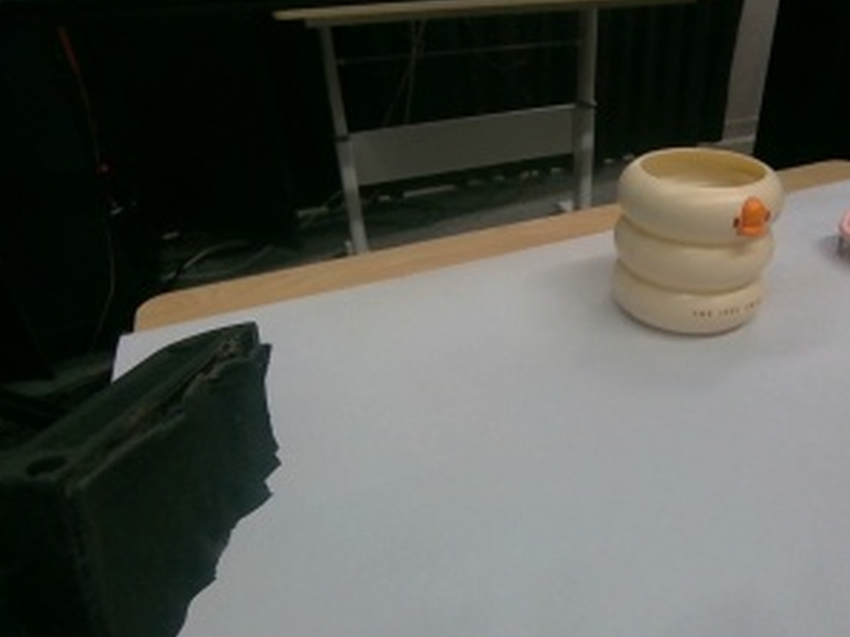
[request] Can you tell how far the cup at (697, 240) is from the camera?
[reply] 14.4 inches
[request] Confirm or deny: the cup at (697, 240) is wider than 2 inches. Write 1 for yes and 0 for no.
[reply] 1
